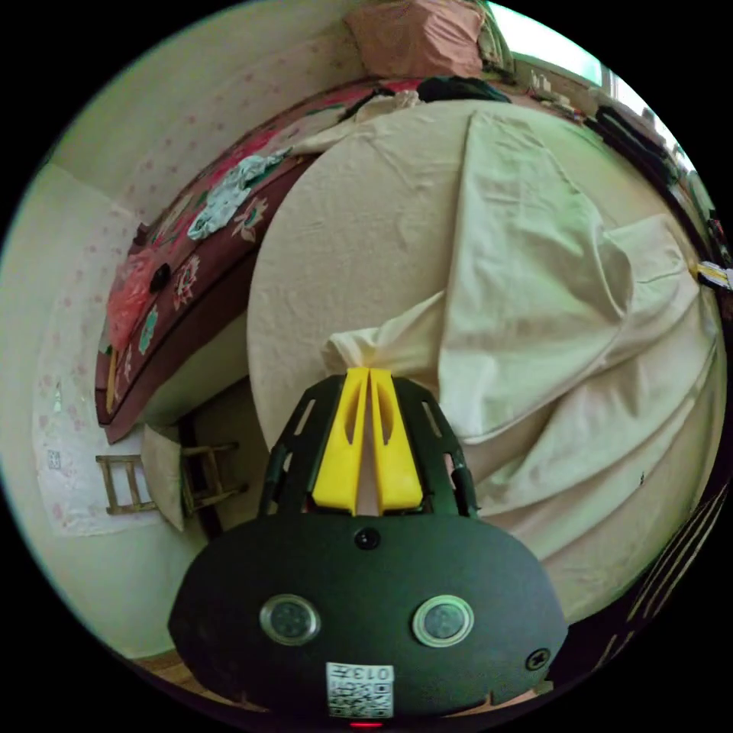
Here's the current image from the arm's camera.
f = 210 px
> How far back from the lens is the surface at x=320, y=353? Tell me briefly.
Estimated at 19.2 centimetres.
> What's the camera's distance to the surface at x=298, y=459? Tell me briefly.
Roughly 7.0 centimetres from the viewpoint.
> How far does the camera sit from the surface at x=330, y=250? Tell me briefly.
Its depth is about 21.3 centimetres.
> How much distance separates the camera from the surface at x=445, y=241? Tell me briefly.
17.6 centimetres or so.
> I'd like the distance from the camera to the surface at x=221, y=455. Tell me briefly.
I'd say 112.8 centimetres.
> Please give distance of the surface at x=282, y=369 from the surface at x=330, y=250. Tell me briefly.
My estimate is 13.9 centimetres.
> What's the depth to the surface at x=282, y=369? Tell me briefly.
Somewhere near 20.3 centimetres.
